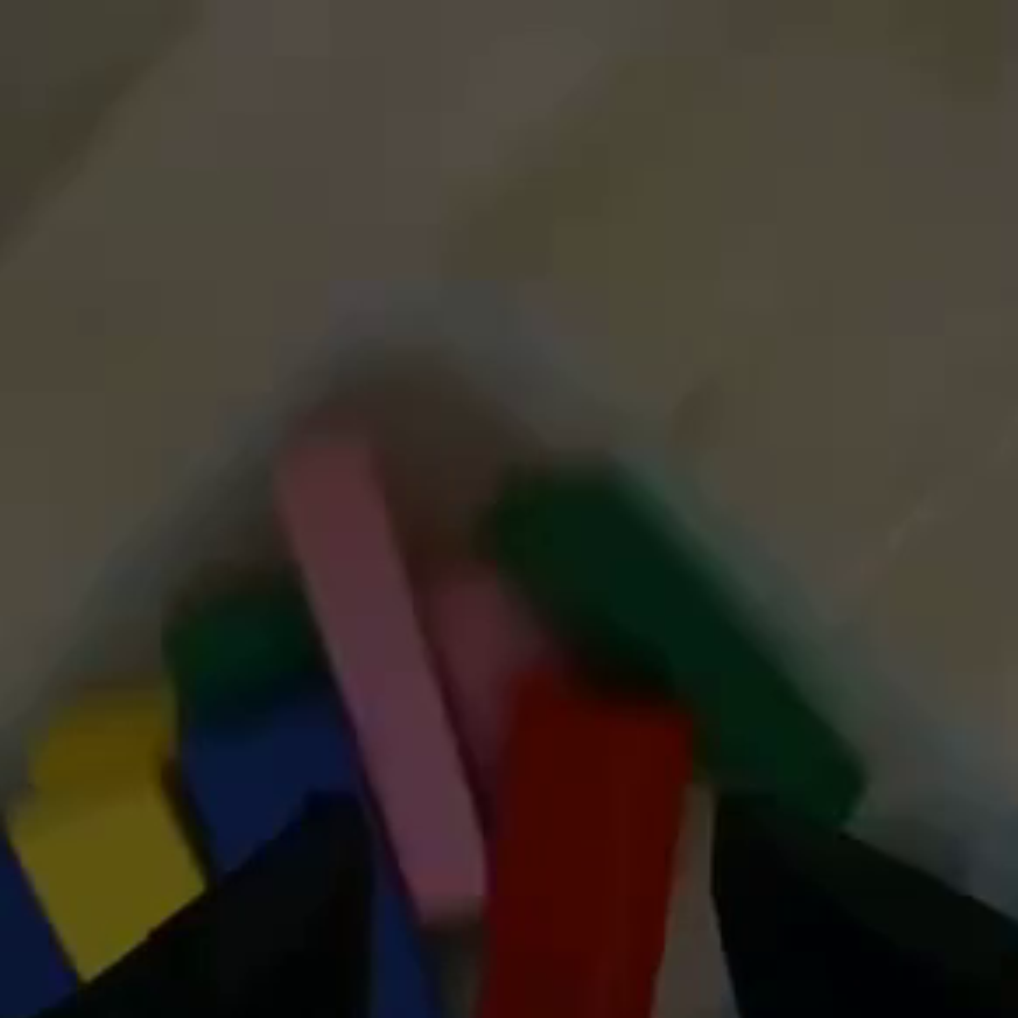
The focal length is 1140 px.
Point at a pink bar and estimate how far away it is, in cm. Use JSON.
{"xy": [369, 666], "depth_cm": 15.5}
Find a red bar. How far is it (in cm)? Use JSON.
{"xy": [568, 918], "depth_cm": 15.9}
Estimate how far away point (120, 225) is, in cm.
17.2
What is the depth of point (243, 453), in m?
0.184
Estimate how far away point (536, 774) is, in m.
0.161
